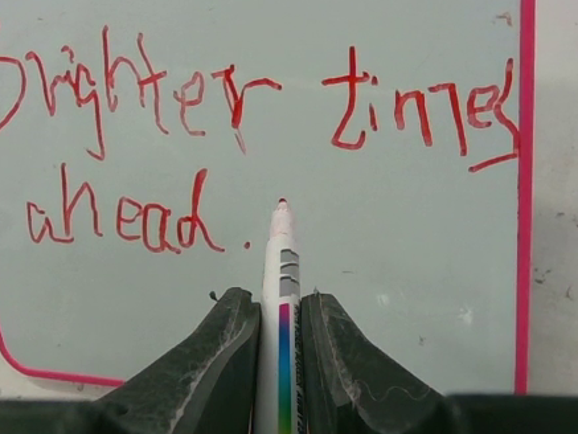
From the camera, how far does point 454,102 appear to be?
0.258 metres

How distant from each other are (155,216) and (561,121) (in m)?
0.309

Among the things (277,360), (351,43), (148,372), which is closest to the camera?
(148,372)

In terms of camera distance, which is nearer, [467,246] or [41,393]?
[467,246]

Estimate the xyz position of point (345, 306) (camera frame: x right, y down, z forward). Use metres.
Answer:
(0.030, 0.047, 0.304)

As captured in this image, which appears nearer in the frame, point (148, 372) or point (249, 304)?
point (148, 372)

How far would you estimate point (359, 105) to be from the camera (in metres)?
0.271

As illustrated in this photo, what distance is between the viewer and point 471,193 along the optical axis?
0.879 ft

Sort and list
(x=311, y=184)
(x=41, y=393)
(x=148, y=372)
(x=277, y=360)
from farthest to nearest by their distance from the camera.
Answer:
(x=41, y=393)
(x=311, y=184)
(x=277, y=360)
(x=148, y=372)

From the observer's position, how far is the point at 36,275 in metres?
0.367

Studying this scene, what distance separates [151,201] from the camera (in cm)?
32.2

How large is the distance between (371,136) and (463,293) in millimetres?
90

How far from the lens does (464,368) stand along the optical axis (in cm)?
29.5

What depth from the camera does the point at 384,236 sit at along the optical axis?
28.7cm

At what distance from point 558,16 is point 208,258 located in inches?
14.74

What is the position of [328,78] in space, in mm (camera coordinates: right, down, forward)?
(19, -65, 272)

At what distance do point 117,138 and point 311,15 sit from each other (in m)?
0.127

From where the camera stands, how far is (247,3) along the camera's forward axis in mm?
273

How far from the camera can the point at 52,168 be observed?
337 millimetres

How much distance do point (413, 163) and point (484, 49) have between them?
58 millimetres

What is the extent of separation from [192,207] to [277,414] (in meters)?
0.221

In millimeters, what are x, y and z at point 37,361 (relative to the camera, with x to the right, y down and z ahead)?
(-174, 100, 394)

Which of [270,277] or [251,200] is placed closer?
[270,277]
